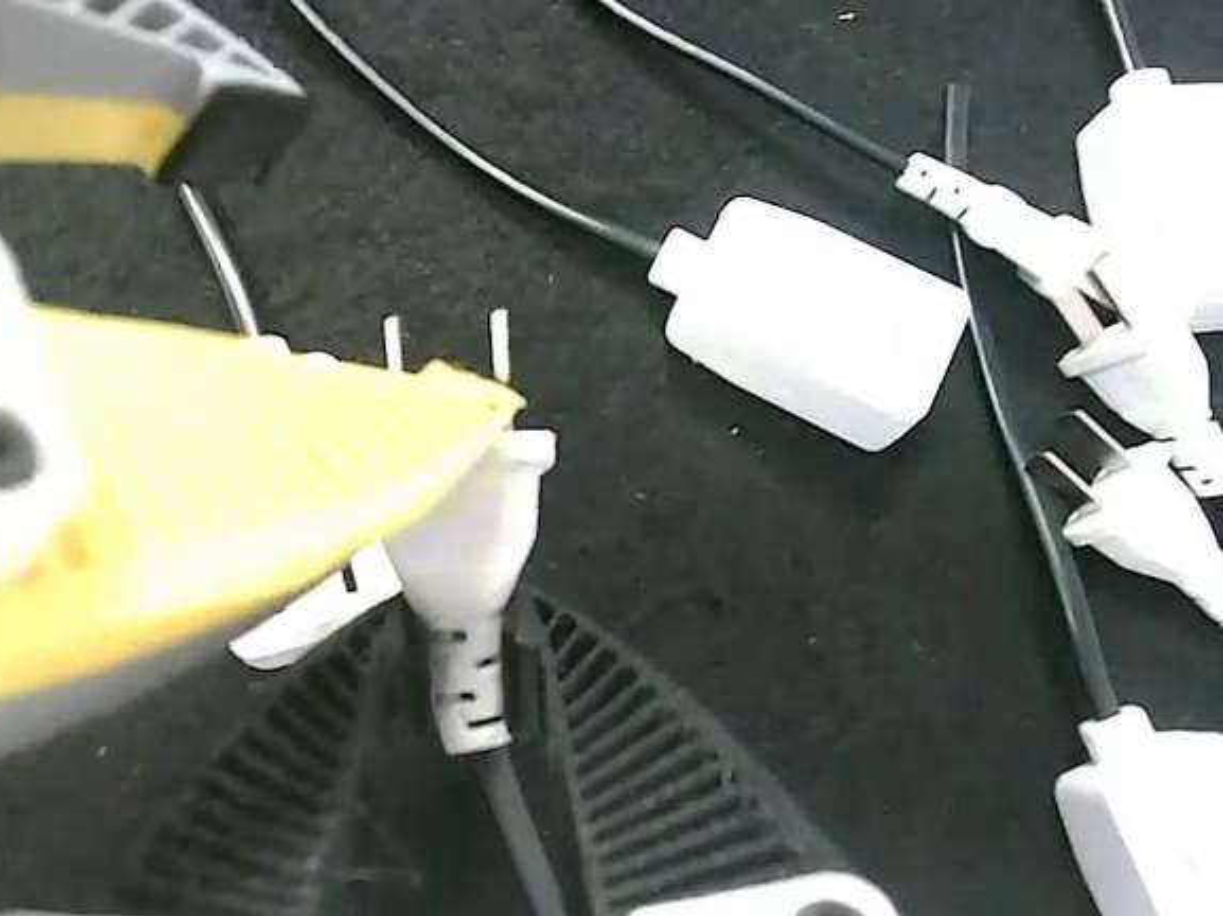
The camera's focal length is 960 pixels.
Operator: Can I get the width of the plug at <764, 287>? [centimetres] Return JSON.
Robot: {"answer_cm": 3.3}
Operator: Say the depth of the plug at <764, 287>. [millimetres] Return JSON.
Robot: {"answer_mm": 176}
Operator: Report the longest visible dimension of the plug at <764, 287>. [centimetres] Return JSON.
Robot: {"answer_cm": 5.7}
